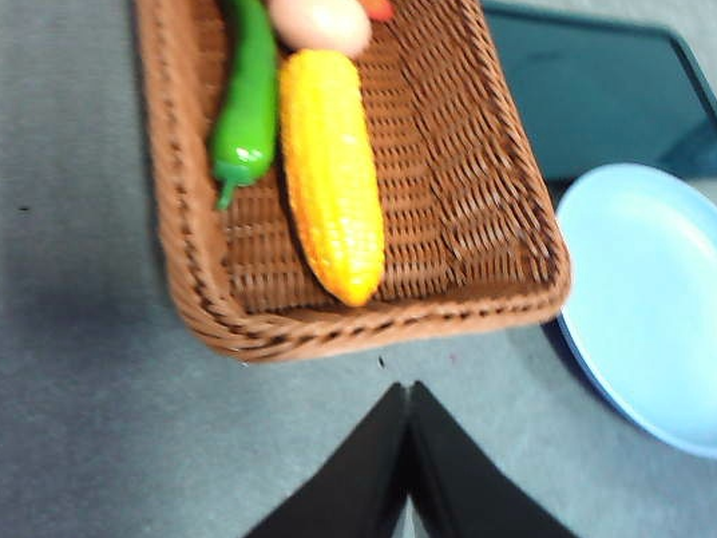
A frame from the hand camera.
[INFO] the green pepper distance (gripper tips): 23.1 cm
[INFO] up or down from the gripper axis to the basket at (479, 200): Down
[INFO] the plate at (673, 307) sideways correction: Right: 18.5 cm
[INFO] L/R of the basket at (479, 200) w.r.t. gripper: Right
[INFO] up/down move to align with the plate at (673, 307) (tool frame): Down: 11.5 cm
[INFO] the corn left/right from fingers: Left: 3.9 cm
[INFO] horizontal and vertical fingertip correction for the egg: Left: 5.0 cm, up: 7.5 cm
